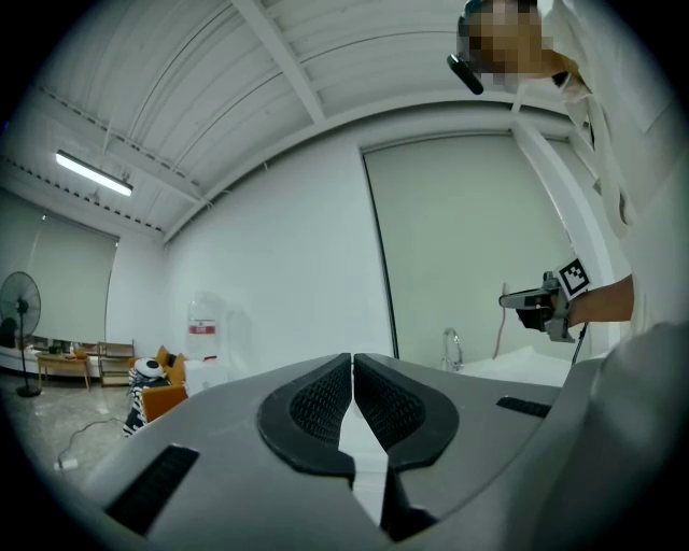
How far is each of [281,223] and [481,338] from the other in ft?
5.05

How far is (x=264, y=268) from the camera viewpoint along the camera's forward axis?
3.756 ft

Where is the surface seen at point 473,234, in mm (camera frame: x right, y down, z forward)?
(782, -258, 854)

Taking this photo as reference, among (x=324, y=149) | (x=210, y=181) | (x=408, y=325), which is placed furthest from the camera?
(x=210, y=181)

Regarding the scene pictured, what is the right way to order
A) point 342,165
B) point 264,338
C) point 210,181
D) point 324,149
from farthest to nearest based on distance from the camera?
point 210,181
point 324,149
point 342,165
point 264,338

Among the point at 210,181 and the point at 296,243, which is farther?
the point at 210,181

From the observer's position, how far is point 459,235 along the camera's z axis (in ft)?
2.90

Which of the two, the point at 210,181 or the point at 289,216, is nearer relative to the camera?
the point at 289,216

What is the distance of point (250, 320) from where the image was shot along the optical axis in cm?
108.9

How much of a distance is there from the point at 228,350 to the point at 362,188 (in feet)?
5.34

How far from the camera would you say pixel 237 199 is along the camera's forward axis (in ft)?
5.05

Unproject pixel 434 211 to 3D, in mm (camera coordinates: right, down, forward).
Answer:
(575, -424, 966)

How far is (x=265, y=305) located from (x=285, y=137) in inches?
57.52

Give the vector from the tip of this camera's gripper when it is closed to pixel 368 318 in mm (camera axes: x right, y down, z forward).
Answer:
(102, 169, 716)

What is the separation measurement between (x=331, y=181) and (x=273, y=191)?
1.946ft

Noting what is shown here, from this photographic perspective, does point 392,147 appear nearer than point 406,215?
No

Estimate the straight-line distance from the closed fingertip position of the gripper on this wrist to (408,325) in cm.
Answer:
87.5

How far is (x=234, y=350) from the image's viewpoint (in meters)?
1.09

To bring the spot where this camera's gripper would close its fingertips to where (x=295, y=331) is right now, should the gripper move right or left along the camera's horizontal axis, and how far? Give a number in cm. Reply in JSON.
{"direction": "left", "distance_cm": 32.7}

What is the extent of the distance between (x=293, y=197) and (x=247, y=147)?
0.96 meters

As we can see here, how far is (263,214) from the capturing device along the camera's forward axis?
1.30m

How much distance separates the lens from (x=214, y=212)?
66.85 inches

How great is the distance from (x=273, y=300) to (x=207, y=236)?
1.52 m

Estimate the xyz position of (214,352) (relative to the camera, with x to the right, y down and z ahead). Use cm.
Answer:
(-97.1, 56.7, 93.4)

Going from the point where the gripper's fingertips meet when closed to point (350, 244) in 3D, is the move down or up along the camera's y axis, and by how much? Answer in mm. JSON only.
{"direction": "up", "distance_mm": 234}

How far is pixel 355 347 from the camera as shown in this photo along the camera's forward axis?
812 mm

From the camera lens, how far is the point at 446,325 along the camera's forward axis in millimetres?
812
